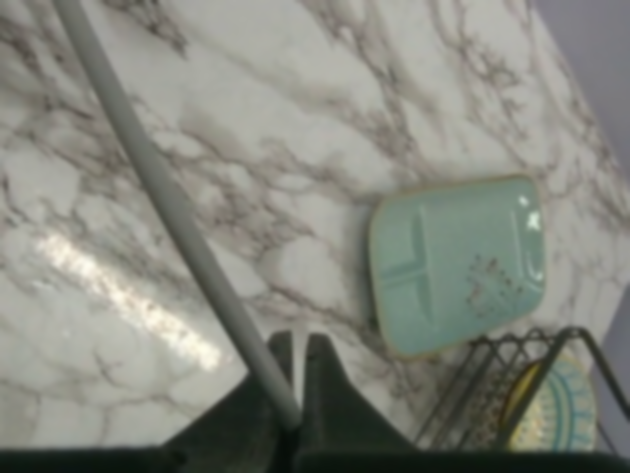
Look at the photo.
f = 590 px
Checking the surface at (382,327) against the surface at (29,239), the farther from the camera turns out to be the surface at (382,327).
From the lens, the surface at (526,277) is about 57 centimetres away.
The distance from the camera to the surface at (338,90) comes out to 46 centimetres.
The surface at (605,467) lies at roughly 3 centimetres from the camera.
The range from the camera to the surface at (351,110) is 46 centimetres.
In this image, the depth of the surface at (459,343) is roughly 50 centimetres.
